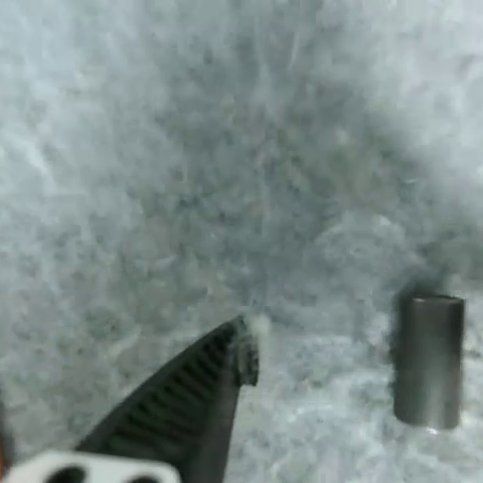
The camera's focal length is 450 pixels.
Operator: How wide do my fingers need to spread to hold the grey sleeve, in cm? Leave out the unit.
Robot: 2.0
Operator: What would a ruler say the grey sleeve is, lengthwise, in cm? Leave out the unit.
Robot: 3.9
